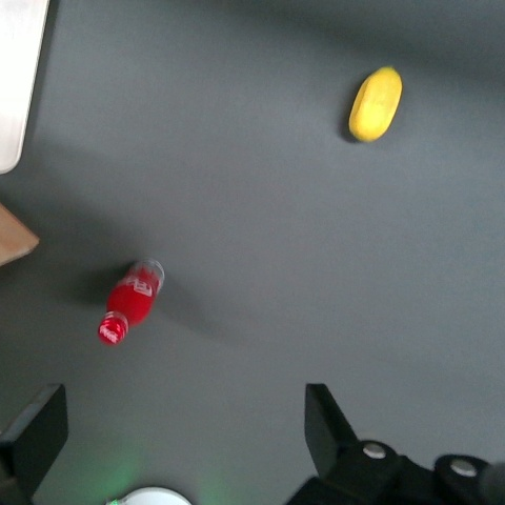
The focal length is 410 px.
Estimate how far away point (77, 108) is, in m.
0.545
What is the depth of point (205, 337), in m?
0.629
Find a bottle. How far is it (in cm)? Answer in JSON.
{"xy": [130, 300], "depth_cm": 46.9}
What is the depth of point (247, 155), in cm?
55.4
